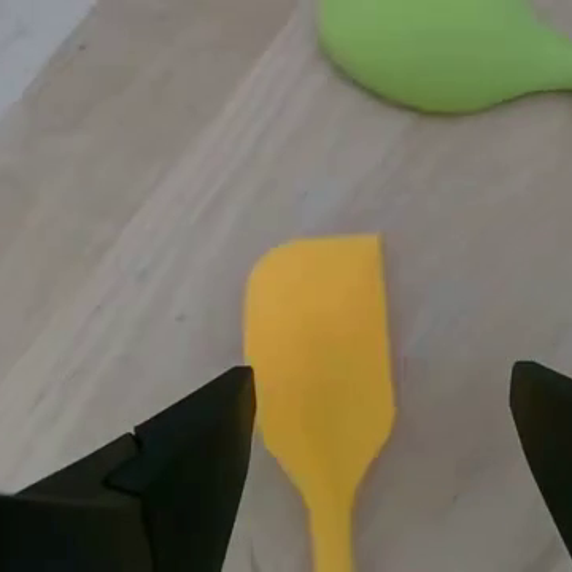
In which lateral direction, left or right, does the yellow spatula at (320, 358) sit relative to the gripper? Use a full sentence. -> To grasp the yellow spatula at (320, 358), the jaws have to slide left.
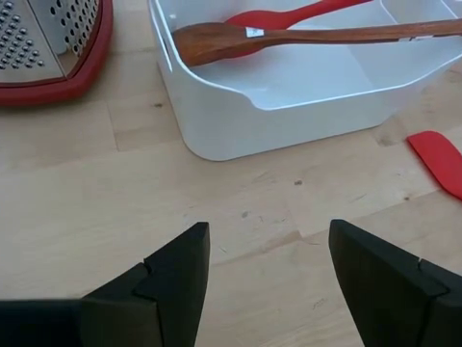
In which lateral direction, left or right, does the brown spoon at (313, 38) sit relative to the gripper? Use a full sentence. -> To grasp the brown spoon at (313, 38), the jaws have to slide right.
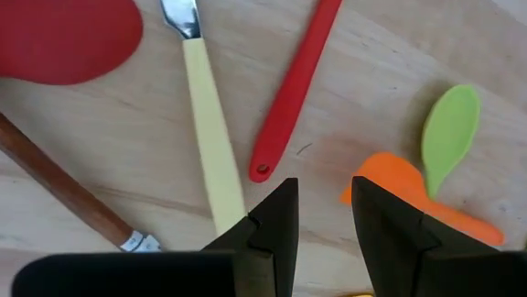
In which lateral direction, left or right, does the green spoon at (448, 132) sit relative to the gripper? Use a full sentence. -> To grasp the green spoon at (448, 132), the jaws have to slide right.
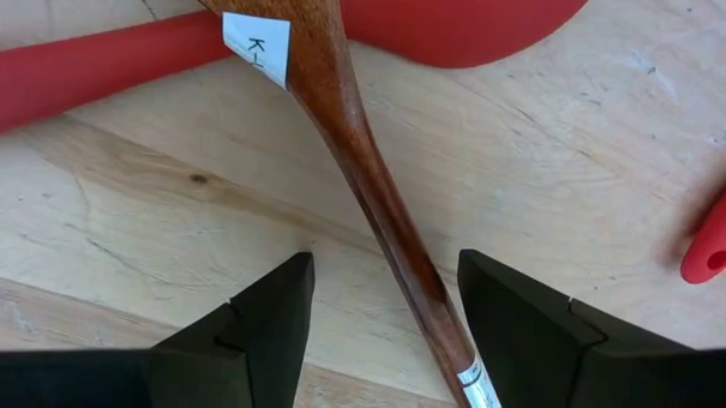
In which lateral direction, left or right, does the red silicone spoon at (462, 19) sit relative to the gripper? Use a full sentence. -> To grasp the red silicone spoon at (462, 19), the jaws have to slide right.
